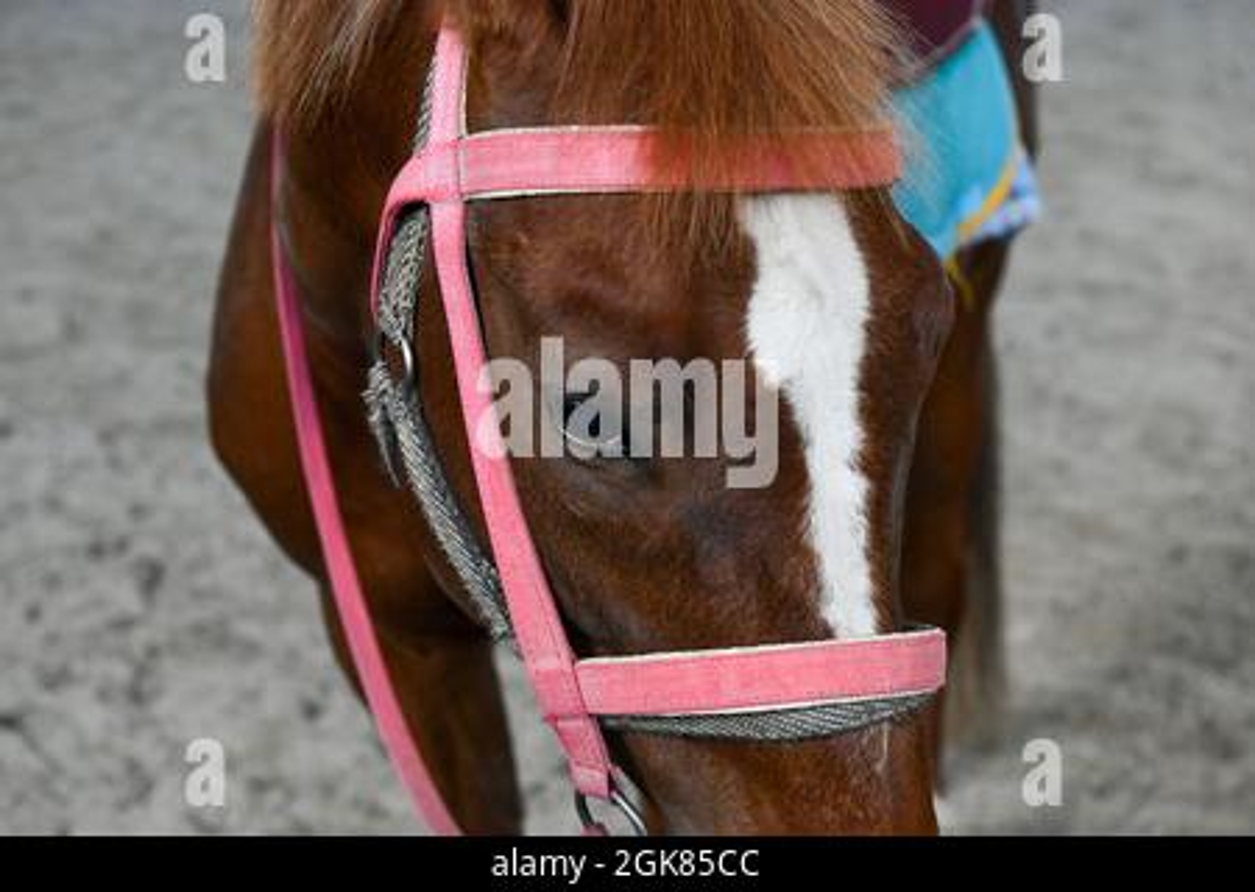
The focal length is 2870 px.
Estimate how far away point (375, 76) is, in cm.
149.0
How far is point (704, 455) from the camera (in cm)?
133.5
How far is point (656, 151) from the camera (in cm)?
135.1
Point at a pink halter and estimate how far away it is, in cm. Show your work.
Pixel: (497, 491)
Endpoints: (453, 29), (620, 798)
Apparent size = √((620 − 453)² + (798 − 29)²) = 787 px
Physical size ≈ 38.0 cm
Distance from the camera = focal length × physical size / apparent size = 2870 × 38.0 / 787 = 138.6 cm
